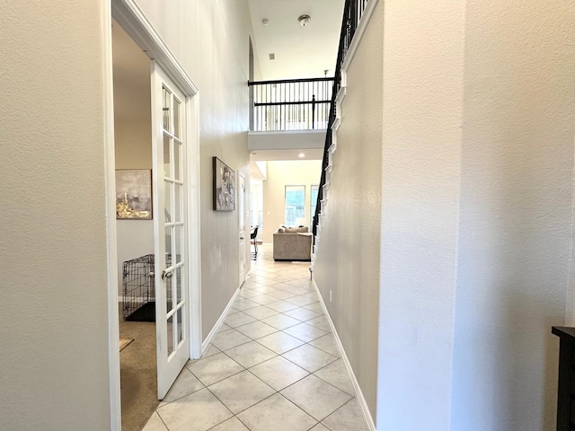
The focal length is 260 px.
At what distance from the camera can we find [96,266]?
1.13 metres

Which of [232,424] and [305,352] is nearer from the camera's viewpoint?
[232,424]

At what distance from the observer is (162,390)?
6.17ft

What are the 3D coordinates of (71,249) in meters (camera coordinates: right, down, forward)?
(-0.82, 0.13, 1.00)

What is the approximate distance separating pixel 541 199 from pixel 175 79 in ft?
8.08

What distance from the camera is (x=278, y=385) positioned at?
81.6 inches

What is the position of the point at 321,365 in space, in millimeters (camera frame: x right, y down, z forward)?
(302, 1339, 2363)

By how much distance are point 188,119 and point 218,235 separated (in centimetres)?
130

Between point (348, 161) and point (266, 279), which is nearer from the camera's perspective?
point (348, 161)

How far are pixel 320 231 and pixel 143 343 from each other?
8.59 ft

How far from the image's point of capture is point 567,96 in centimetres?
132

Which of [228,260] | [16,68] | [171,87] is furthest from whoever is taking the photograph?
[228,260]

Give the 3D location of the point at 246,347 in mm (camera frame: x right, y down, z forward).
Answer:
(-411, 1323, 2654)

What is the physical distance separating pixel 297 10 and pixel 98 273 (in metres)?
6.54

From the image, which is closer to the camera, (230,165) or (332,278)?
(332,278)

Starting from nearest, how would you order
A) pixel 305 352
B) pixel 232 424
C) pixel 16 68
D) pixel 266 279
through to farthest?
pixel 16 68 < pixel 232 424 < pixel 305 352 < pixel 266 279

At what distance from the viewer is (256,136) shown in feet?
17.5

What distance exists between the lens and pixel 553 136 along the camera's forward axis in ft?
4.36

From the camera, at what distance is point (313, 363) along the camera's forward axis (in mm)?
2391

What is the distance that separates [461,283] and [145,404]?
2.18 meters

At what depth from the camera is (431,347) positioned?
1.42 metres

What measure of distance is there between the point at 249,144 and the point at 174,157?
11.2 ft

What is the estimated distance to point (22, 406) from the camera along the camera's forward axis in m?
0.82
